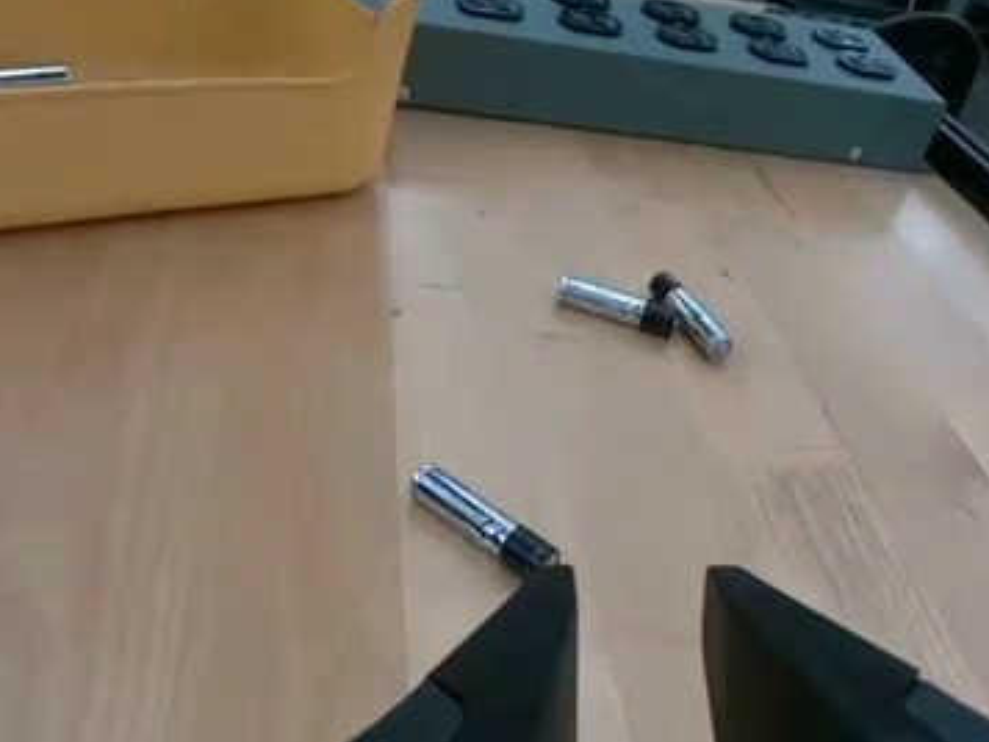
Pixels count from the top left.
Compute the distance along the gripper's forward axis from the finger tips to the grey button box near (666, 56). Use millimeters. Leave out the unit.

370

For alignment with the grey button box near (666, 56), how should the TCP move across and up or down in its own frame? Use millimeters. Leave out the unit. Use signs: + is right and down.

42, -79

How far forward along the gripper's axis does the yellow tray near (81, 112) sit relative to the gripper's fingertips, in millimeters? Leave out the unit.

194

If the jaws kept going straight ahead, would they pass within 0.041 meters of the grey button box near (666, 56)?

No.

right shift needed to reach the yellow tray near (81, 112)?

No.

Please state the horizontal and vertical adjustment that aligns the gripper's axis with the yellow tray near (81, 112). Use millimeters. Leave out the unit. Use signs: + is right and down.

-155, -55

